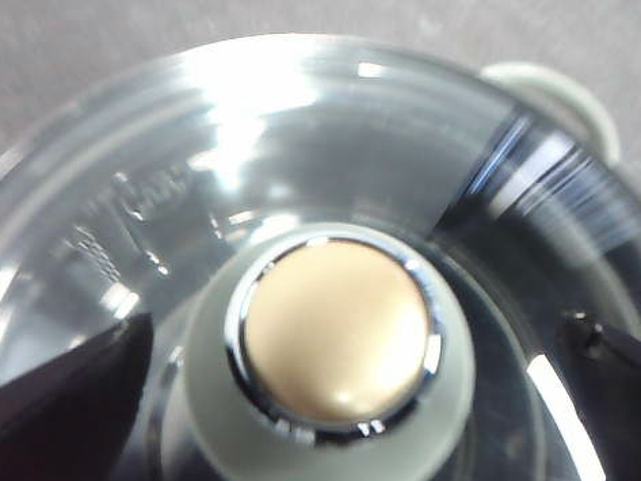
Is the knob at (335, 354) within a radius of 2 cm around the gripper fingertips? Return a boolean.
true

